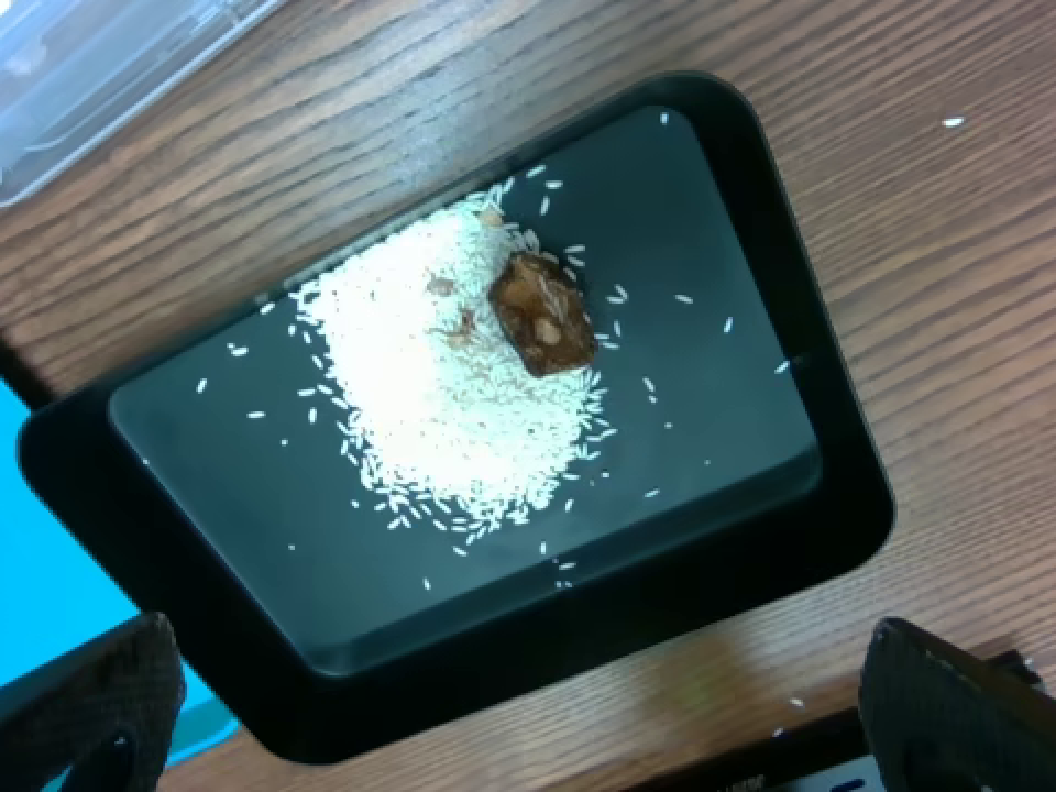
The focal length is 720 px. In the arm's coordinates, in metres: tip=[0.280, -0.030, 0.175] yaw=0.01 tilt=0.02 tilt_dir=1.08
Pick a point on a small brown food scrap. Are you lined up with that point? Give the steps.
Small brown food scrap: at (535, 298)
Going straight down, the gripper lands at: (516, 307)
Gap right in the image: about 0.007 m
Gap up in the image: about 0.003 m
Image right, in the arm's axes = (cos(yaw), sin(yaw)) = (cos(0.01), sin(0.01)) = (1.000, 0.010)
Image up, in the arm's axes = (-sin(yaw), cos(yaw)) = (-0.010, 1.000)
Move = gap right * image right + gap up * image up = 0.007 * (1.000, 0.010) + 0.003 * (-0.010, 1.000) = (0.007, 0.003) m
Goal = tip + move = (0.280, -0.030) + (0.007, 0.003) = (0.287, -0.027) m
Length of the move = sqrt(0.007^2 + 0.003^2) = 0.008 m
Lined up (within 0.02 m)? 0.008 < 0.02, so yes
